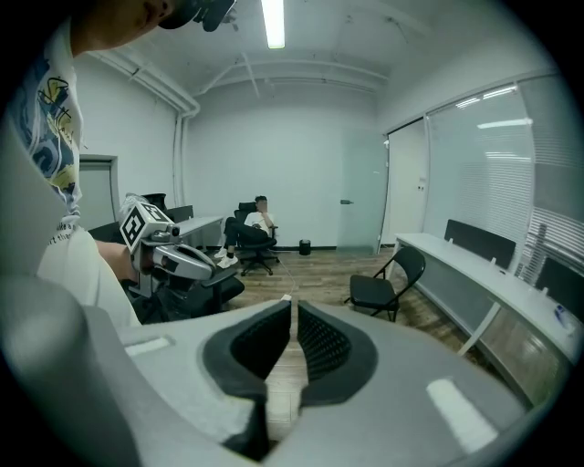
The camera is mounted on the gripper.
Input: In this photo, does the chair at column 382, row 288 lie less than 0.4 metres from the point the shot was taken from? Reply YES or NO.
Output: NO
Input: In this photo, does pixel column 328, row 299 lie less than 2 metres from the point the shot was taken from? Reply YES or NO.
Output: YES
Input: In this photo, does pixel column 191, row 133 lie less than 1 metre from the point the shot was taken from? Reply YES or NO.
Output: NO
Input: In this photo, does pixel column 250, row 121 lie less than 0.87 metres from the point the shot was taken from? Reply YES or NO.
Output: NO
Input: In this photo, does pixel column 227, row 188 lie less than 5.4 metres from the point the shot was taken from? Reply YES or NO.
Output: YES
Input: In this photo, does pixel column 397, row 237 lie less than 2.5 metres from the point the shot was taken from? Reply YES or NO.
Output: YES
